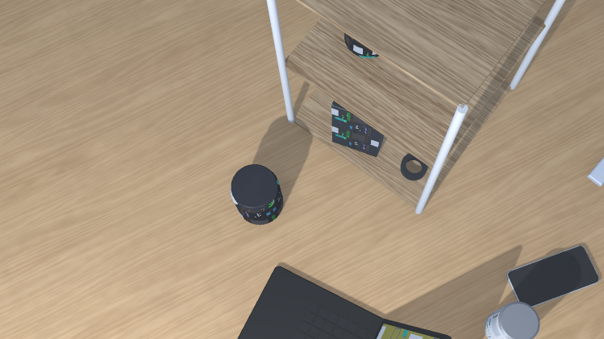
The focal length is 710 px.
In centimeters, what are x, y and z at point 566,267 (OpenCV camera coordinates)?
(47.6, 17.7, 127.3)

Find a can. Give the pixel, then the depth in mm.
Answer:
(512,324), 1136 mm

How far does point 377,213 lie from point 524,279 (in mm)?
288

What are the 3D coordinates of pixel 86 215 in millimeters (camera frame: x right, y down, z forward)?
(-413, 88, 1356)

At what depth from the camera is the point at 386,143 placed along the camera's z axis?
1.365 metres

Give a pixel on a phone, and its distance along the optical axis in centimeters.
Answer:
(553, 276), 126.9 centimeters

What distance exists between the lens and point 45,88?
4.737 feet

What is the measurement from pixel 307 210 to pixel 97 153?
1.418 feet

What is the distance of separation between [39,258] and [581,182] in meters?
1.028

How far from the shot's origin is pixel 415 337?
1140mm

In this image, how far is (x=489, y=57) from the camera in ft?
2.887

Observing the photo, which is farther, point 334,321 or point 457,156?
point 457,156

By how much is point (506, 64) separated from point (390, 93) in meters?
0.193

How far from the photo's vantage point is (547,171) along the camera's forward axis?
133.9cm

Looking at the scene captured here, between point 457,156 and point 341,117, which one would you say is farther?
point 457,156

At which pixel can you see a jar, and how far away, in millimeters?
(256, 194), 1232 millimeters

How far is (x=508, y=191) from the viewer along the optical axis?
1330mm

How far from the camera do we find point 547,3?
1.448 m

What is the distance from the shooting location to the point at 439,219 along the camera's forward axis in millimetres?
1320
